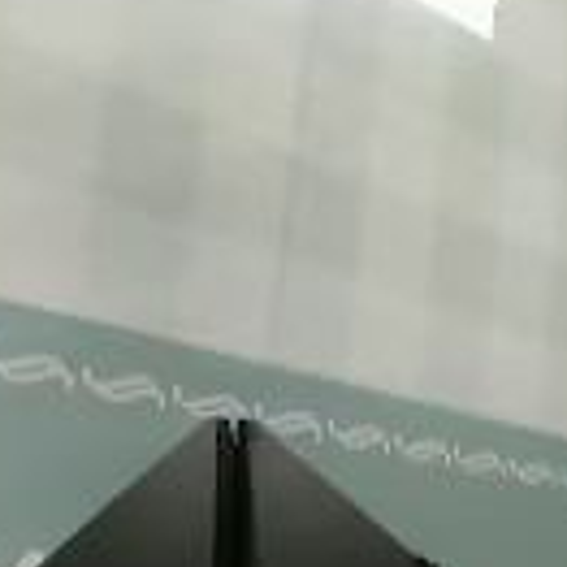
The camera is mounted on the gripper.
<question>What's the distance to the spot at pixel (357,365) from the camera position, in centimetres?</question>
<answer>~39.5 centimetres</answer>
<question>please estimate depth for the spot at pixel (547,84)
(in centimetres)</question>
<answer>~48.3 centimetres</answer>
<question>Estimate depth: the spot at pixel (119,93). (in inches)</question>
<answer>~13.4 inches</answer>
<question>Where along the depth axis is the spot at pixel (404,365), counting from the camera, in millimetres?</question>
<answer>~411 millimetres</answer>
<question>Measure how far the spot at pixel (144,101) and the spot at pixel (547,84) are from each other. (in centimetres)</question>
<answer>~21.8 centimetres</answer>
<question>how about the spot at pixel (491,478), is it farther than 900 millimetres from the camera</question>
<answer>Nope</answer>
